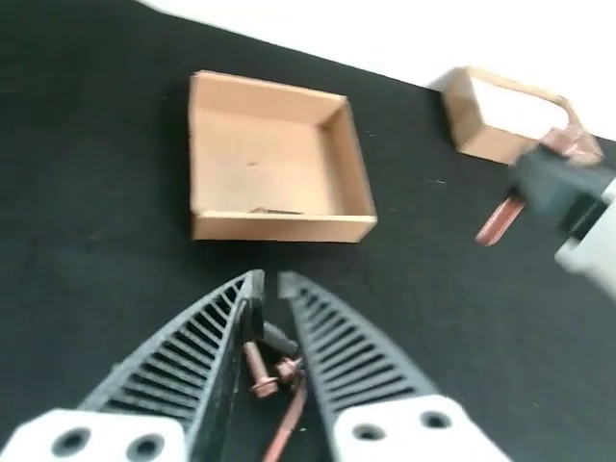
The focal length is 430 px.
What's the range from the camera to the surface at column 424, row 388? 8.2 centimetres
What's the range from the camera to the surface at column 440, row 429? 7.3 centimetres
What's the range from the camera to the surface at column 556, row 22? 51.7 centimetres
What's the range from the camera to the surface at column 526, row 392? 35.9 centimetres
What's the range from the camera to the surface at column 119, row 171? 35.1 centimetres
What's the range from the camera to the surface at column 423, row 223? 42.3 centimetres
